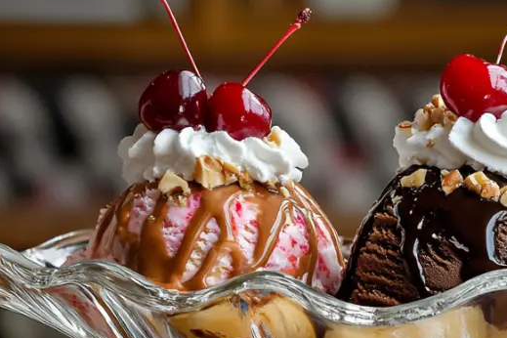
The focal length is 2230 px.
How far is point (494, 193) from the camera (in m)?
0.56
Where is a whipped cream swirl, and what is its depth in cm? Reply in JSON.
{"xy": [214, 145], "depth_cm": 58.8}
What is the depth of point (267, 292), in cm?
50.3
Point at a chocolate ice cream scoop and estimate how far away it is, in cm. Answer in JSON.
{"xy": [480, 235], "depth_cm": 55.5}
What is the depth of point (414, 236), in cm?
56.2
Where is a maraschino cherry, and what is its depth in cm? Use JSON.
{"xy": [173, 84], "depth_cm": 59.1}
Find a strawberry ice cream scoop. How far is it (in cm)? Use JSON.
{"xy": [217, 234], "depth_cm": 58.1}
